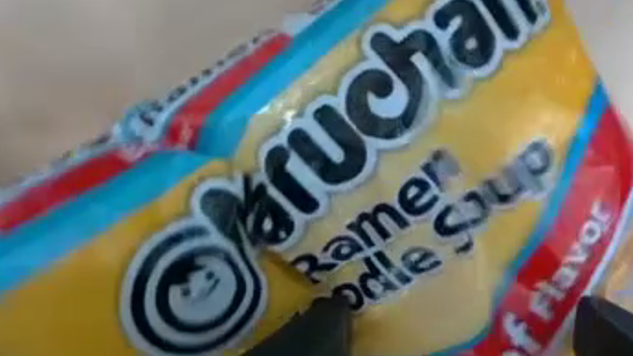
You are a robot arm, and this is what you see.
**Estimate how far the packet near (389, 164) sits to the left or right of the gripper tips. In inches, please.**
0.5 inches to the left

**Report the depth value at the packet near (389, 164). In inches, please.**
about 3.6 inches

